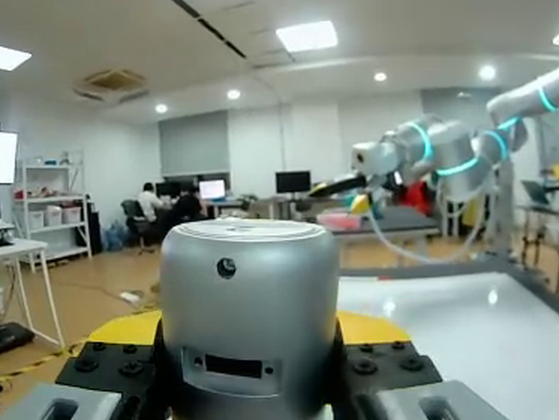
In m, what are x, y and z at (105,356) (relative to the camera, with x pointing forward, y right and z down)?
(0.071, -0.046, 0.041)

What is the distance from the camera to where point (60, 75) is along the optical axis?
10.330ft

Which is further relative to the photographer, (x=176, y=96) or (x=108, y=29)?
(x=176, y=96)

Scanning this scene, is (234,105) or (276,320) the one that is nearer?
(276,320)

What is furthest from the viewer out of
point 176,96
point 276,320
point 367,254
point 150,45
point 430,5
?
point 176,96

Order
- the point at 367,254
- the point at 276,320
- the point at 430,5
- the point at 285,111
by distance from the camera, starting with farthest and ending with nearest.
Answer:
the point at 285,111, the point at 367,254, the point at 430,5, the point at 276,320

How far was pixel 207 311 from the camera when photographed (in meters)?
0.073

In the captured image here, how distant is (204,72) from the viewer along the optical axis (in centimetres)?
393.1

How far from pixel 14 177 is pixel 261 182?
3982 mm

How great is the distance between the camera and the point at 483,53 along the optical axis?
327.1cm

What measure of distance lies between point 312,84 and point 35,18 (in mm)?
3816

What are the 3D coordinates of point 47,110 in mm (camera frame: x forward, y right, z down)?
(3782, -3595, -1472)

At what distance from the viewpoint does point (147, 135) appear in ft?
18.596

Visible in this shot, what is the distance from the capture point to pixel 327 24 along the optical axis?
2.855 m

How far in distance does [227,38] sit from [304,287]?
11.607 ft

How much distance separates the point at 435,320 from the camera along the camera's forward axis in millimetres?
519

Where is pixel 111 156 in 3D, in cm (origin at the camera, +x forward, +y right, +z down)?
(494.7, -292.8, -88.6)

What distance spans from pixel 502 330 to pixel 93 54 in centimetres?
395.8

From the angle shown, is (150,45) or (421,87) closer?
(150,45)

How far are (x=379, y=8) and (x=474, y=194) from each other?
2743mm

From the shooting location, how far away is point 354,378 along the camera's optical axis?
68mm

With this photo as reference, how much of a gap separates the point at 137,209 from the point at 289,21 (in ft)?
13.291

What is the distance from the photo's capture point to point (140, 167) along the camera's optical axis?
551.2cm
